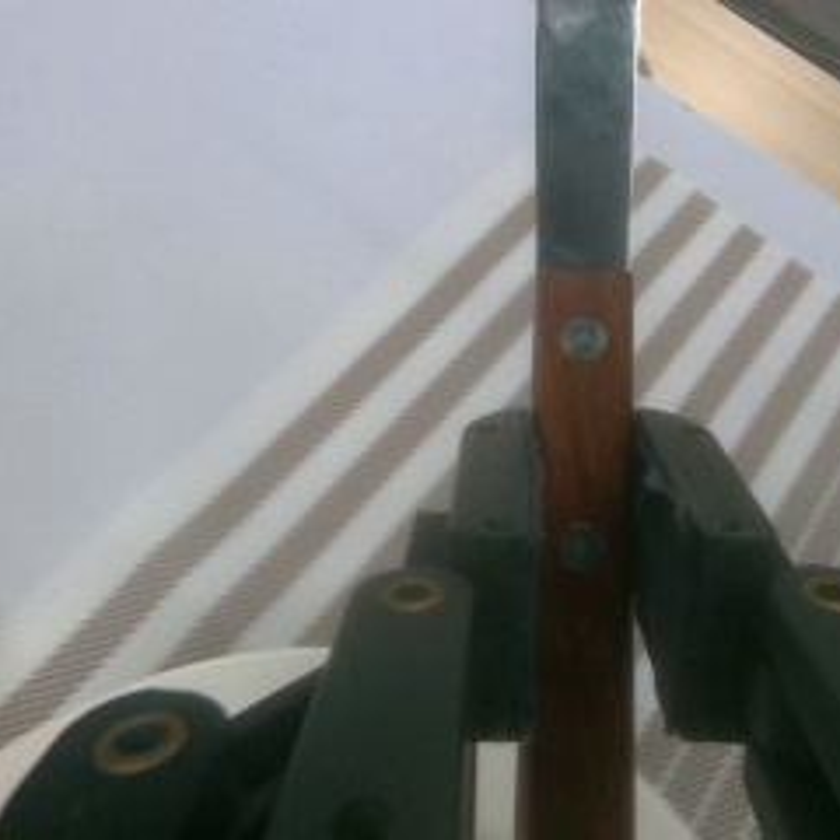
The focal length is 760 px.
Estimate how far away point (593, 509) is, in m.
0.09
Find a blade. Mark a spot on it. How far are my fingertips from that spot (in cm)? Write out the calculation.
Where the fingertips would meet: pixel (573, 464), depth ≈ 11.2 cm
Blade: pixel (582, 36), depth ≈ 9.1 cm
Forward = object depth − fingertip depth = 9.1 − 11.2 = -2.1 cm
Right of the fingertips ≈ -0.1 cm
Down from the fingertips ≈ -5.2 cm
Total distance = √(forward² + right² + down²) = √((-2.1)² + (-0.1)² + (-5.2)²) = 5.6 cm
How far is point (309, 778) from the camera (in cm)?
4.9
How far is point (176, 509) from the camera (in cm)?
21.7
